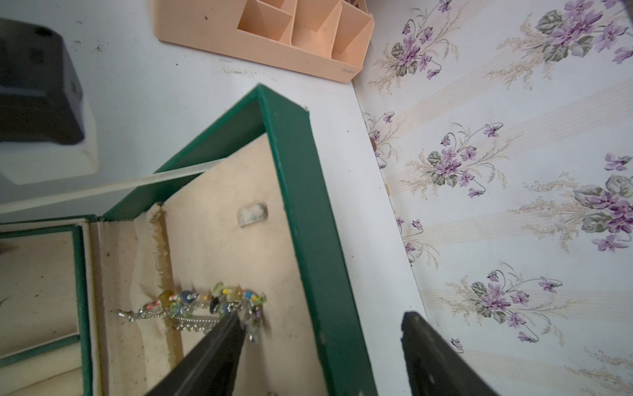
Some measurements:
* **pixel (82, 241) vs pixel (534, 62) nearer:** pixel (82, 241)
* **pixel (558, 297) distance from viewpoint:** 326 mm
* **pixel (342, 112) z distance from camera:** 426 mm
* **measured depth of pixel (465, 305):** 419 mm
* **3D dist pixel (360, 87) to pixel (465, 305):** 461 mm
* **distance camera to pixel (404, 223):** 473 mm
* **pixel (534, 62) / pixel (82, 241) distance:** 526 mm
